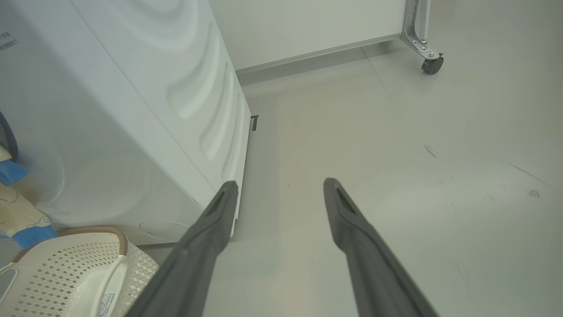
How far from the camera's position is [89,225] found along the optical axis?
1.289ft

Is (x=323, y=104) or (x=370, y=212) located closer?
(x=370, y=212)

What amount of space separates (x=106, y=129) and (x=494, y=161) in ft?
2.21

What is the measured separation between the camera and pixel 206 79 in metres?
0.43

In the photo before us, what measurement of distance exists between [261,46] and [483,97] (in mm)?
662

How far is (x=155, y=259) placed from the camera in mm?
471

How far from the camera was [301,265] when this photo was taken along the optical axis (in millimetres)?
401

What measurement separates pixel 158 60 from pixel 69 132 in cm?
13.9

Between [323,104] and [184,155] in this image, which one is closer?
[184,155]

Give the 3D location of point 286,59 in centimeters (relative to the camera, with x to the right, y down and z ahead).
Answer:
(2.0, -34.4, 75.2)

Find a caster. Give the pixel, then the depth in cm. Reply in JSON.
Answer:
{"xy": [431, 65], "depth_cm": 64.3}

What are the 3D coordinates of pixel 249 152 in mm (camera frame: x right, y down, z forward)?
(-93, -12, 631)

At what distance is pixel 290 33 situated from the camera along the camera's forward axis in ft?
2.25

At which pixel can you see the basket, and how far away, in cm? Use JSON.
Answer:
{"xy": [74, 273], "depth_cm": 46.6}

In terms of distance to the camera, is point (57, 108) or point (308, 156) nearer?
point (57, 108)

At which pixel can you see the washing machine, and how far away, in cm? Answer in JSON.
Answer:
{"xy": [131, 110], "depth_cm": 23.5}

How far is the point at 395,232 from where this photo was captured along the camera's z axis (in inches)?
15.77

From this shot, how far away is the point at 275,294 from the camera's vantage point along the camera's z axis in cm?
37.9

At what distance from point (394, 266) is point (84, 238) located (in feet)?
1.85

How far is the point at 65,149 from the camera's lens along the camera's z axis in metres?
0.24
